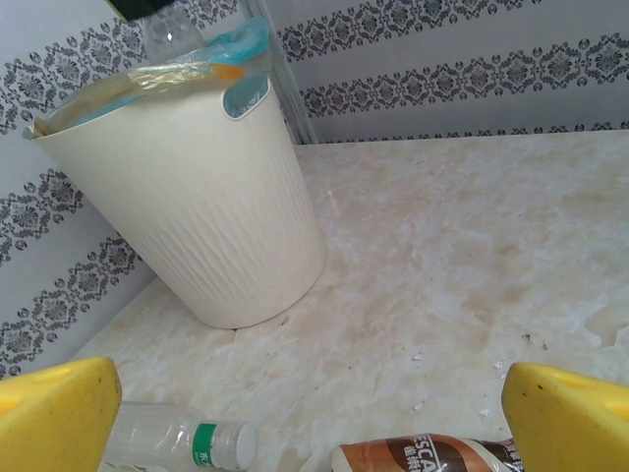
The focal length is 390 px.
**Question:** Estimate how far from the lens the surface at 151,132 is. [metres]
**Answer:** 0.33 m

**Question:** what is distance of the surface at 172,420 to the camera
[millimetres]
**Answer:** 369 mm

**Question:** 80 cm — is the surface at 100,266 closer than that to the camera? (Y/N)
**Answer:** Y

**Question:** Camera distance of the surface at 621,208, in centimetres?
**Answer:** 43 cm

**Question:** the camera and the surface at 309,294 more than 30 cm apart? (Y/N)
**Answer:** Y

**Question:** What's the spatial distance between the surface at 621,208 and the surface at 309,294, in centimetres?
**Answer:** 37 cm

